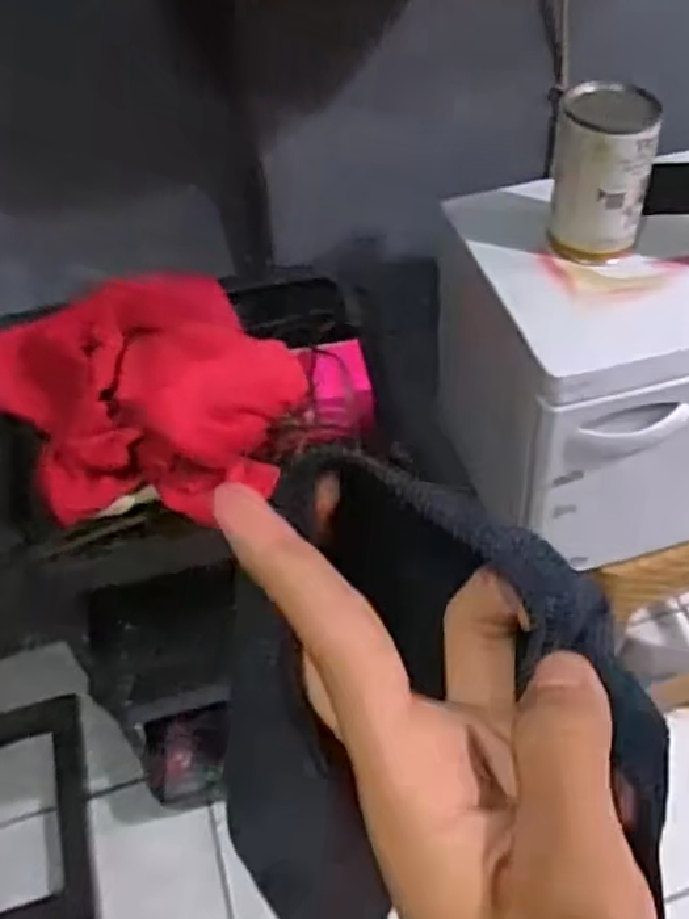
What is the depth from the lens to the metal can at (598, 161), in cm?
85.9
